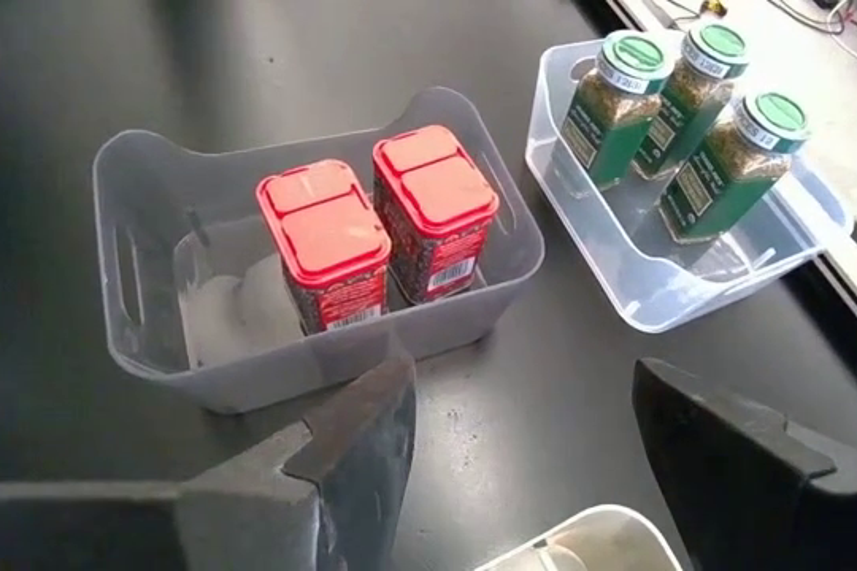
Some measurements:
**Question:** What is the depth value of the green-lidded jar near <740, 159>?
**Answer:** around 0.320 m

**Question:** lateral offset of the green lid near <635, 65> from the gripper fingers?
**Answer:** right: 0.081 m

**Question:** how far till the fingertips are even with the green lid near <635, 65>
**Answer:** around 0.237 m

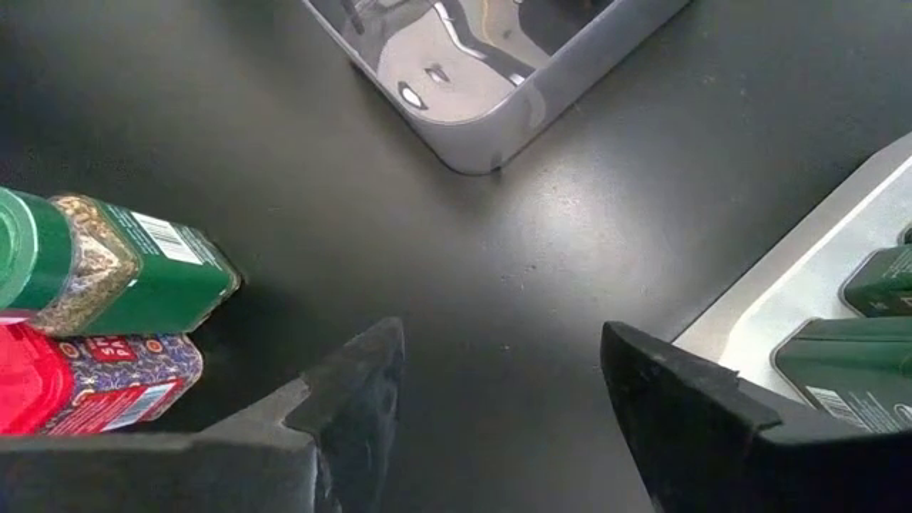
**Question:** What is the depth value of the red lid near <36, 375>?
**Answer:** around 0.167 m

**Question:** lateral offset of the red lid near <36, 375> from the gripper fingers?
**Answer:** left: 0.165 m

